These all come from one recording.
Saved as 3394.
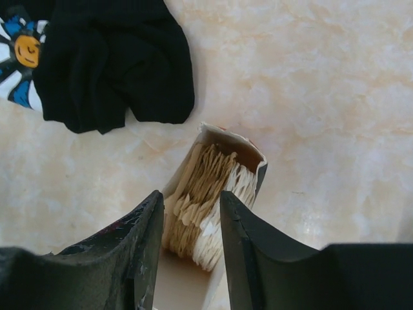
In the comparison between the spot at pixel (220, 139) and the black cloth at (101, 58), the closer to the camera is the spot at pixel (220, 139).
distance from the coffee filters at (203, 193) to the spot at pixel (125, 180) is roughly 16.4 cm
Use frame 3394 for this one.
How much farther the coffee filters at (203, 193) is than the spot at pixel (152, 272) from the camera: 9.9 cm.
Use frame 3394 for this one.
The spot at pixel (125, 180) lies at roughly 34.0 cm from the camera.
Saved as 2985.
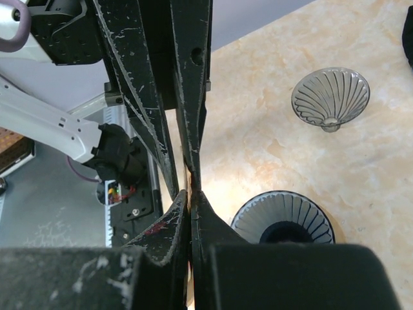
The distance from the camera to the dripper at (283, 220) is 30.7 cm.
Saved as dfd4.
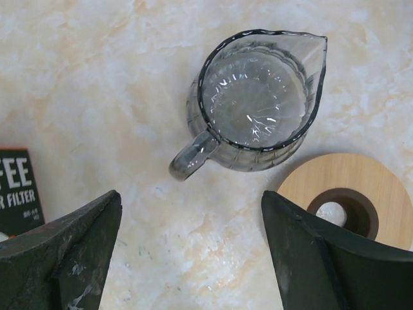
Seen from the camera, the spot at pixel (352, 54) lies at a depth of 26.2 cm.
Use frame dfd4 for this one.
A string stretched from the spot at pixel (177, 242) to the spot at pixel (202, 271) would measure 3.8 cm.
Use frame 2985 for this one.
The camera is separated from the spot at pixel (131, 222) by 55.4 cm.
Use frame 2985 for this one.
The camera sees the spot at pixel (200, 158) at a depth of 57.0 cm.
